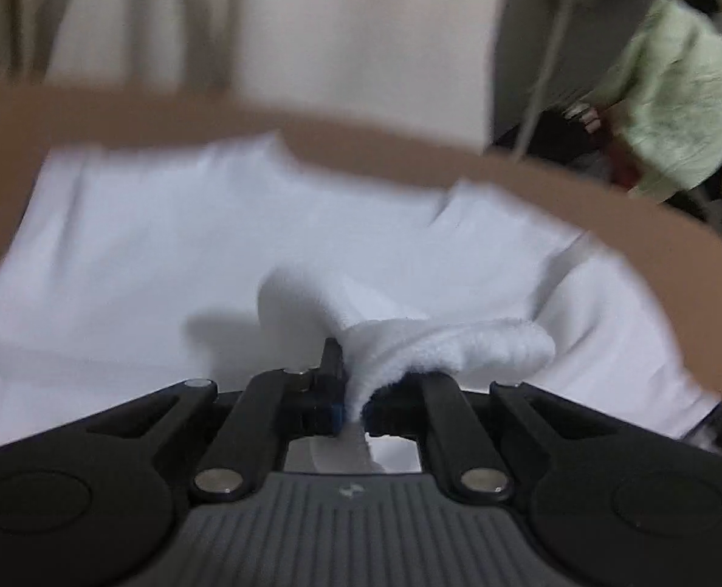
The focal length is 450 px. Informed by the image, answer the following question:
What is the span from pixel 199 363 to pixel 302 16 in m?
0.59

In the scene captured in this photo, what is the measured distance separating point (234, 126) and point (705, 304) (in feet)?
1.76

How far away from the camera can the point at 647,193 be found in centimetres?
92.3

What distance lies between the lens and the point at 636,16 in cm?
59.0

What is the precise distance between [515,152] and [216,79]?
0.63m

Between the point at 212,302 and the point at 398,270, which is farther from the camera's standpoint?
the point at 398,270

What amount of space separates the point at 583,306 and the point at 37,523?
1.109ft

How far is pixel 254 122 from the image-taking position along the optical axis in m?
0.44

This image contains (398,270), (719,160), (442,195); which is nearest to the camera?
(398,270)

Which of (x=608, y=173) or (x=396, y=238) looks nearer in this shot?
(x=396, y=238)

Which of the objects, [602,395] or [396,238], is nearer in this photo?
[602,395]

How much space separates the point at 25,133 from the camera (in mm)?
330

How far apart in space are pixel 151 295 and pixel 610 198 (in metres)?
0.56

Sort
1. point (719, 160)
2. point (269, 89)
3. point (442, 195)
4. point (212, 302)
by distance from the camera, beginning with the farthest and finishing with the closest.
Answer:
1. point (719, 160)
2. point (269, 89)
3. point (442, 195)
4. point (212, 302)

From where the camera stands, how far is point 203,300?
23.0 cm

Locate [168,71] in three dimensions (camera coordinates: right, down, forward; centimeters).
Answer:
(-31.9, -36.5, 63.8)

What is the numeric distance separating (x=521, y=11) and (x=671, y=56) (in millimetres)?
355

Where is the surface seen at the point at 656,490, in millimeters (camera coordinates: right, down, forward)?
(46, 32, 55)

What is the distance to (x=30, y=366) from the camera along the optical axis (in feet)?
0.55

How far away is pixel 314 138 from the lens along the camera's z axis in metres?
0.44

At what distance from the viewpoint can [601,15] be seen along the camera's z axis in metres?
0.64

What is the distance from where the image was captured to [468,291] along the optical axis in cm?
29.5

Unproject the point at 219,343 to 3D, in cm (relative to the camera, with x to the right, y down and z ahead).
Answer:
(-6.9, 2.5, 21.2)
